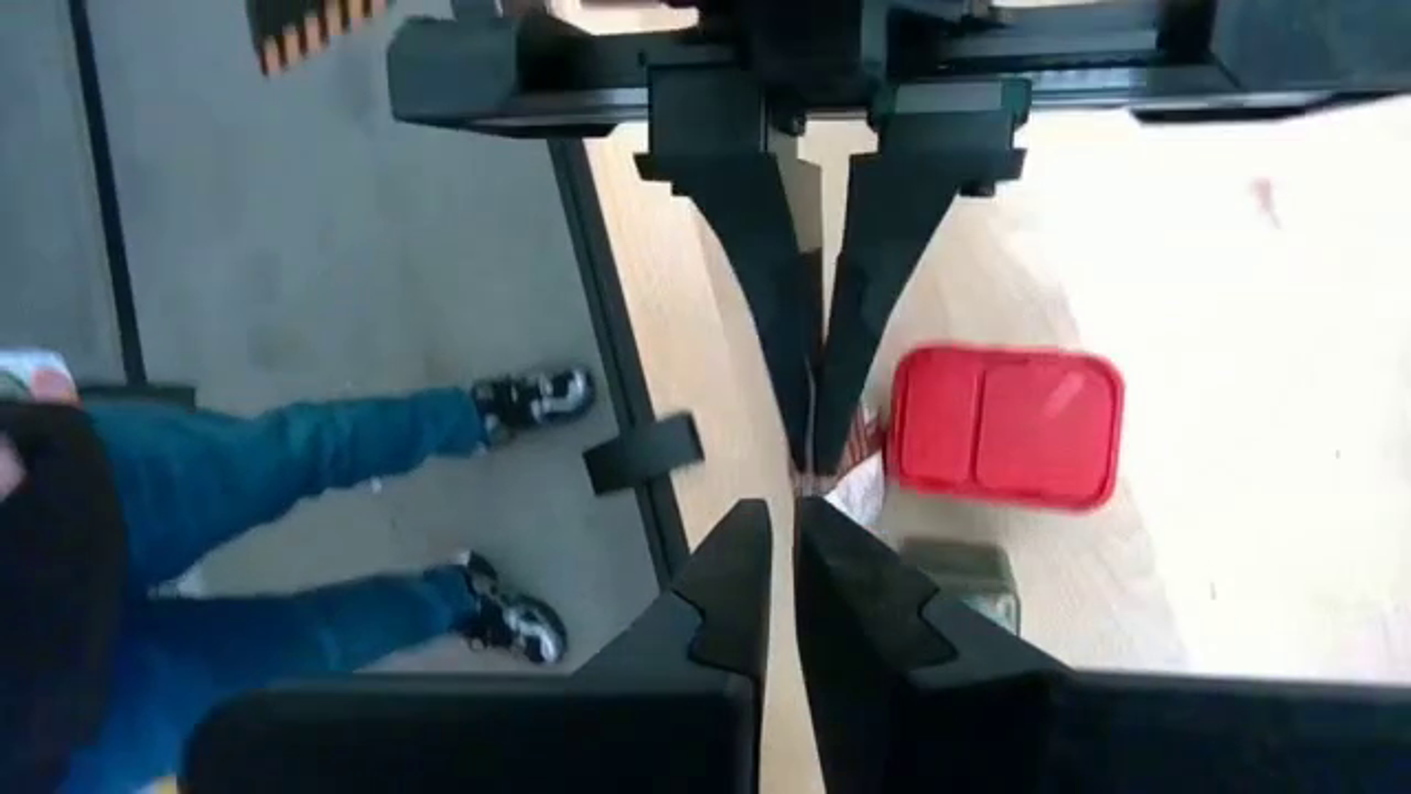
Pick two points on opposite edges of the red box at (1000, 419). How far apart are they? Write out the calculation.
Physical size ≈ 4.7 cm
Opposite edges: (991, 501), (1009, 347)
Size in pixels = √((1009 − 991)² + (501 − 347)²) = 155 px
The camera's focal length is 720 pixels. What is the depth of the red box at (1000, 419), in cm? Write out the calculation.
Depth = focal length × physical size ÷ size in pixels = 720 × 4.7 ÷ 155 = 21.8 cm
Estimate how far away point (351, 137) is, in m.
1.50
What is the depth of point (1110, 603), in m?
0.27
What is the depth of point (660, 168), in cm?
14.1
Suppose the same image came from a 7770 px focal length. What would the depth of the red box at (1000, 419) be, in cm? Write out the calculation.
Depth = focal length × physical size ÷ size in pixels = 7770 × 4.7 ÷ 155 = 235.6 cm
